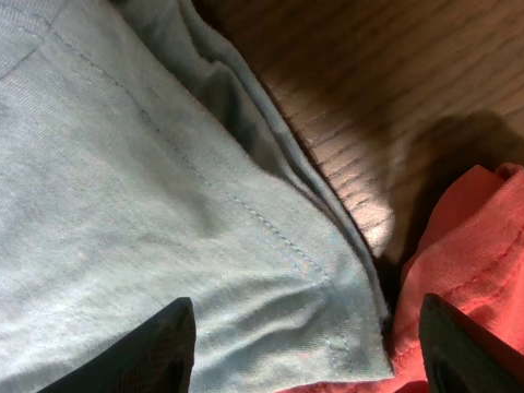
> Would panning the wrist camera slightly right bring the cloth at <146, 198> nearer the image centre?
no
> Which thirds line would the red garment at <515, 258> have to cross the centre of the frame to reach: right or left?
left
